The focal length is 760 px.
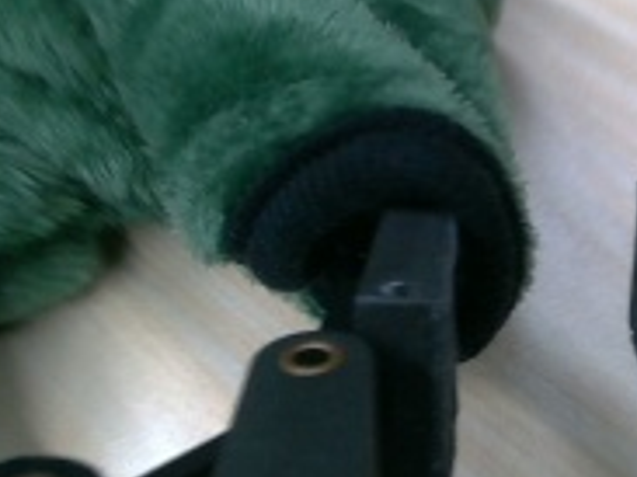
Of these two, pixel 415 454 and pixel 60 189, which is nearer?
pixel 415 454

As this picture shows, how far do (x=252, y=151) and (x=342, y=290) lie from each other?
0.020m

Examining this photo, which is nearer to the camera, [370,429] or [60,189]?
[370,429]

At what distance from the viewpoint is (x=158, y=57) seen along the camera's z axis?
10.2 centimetres

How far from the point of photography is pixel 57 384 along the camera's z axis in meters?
0.151

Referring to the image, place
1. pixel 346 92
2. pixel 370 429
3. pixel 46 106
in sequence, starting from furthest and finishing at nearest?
pixel 46 106
pixel 346 92
pixel 370 429

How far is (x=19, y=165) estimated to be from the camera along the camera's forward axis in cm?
14.6

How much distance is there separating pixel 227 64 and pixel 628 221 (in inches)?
3.18

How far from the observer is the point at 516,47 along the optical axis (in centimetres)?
15.8

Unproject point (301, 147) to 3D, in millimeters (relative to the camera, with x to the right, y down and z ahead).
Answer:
(-2, -11, 91)

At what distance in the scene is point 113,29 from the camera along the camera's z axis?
0.396ft

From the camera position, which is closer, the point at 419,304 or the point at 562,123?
the point at 419,304

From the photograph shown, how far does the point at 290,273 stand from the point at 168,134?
0.078 feet

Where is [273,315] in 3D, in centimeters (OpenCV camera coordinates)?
(-0.8, 1.4, 14.5)

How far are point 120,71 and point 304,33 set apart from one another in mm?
32

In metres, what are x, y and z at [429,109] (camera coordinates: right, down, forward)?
(0.013, -0.015, 0.090)

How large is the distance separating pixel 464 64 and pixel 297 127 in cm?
3.2

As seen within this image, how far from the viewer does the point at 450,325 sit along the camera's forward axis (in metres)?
0.073

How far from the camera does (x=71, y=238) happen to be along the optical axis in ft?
0.513

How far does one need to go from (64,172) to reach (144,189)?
0.014m

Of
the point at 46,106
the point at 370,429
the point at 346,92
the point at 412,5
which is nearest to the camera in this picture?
the point at 370,429

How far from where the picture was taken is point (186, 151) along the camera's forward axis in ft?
0.323

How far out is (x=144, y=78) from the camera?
10.5 cm
